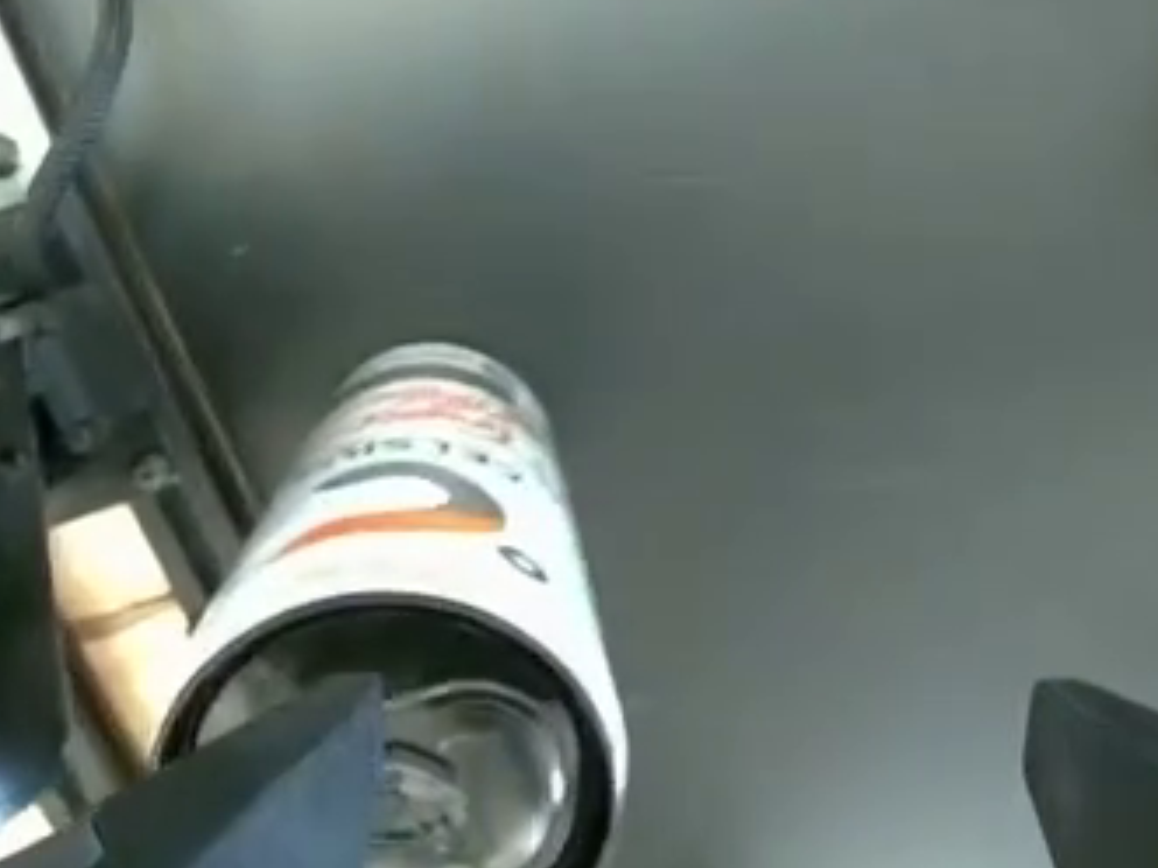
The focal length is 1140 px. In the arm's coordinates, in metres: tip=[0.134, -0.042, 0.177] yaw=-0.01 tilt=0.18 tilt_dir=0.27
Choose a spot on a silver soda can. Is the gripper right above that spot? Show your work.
Silver soda can: pixel (414, 572)
Where the gripper would land: (559, 474)
Gap right in the picture ≈ -0.027 m
Gap up in the picture ≈ 0.007 m, ignoring height (the point only appears below the landing spot because of the viewpoint)
Picture right, in the arm's axes = (cos(yaw), sin(yaw)) = (cos(-0.01), sin(-0.01)) = (1.000, -0.010)
Picture up, in the arm's axes = (-sin(yaw), cos(yaw)) = (0.010, 1.000)
Move = gap right × picture right + gap up × picture up = -0.027 × (1.000, -0.010) + 0.007 × (0.010, 1.000) = (-0.027, 0.007) m
Target = tip + move = (0.134, -0.042) + (-0.027, 0.007) = (0.107, -0.035) m
Distance to move = √((-0.027)² + 0.007²) = 0.028 m
Lined up (within 0.02 m)? 0.028 ≥ 0.02, so no
